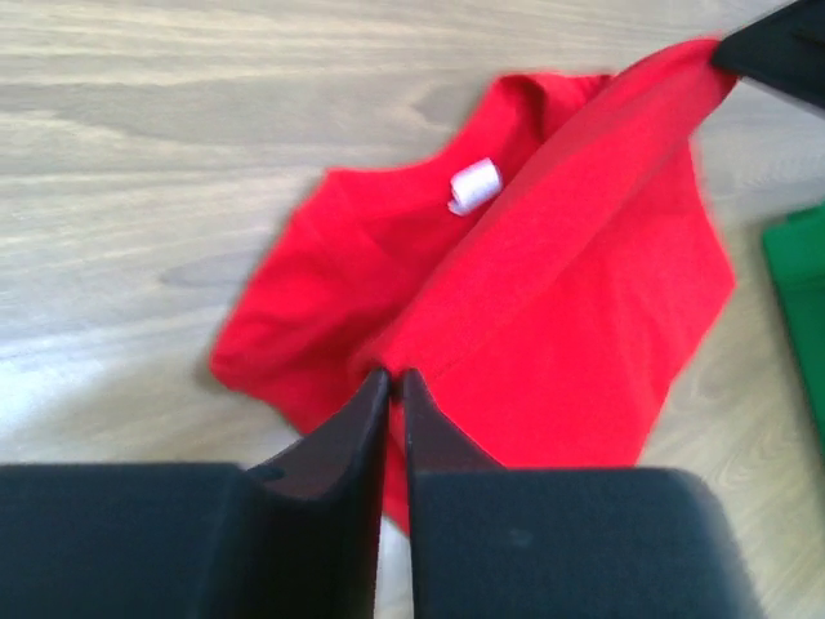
What are the camera-frame x, y, z coordinates of the white tag, in centimetres? The axes are x right, y down, z forward.
Answer: (3.2, -6.9, 26.2)
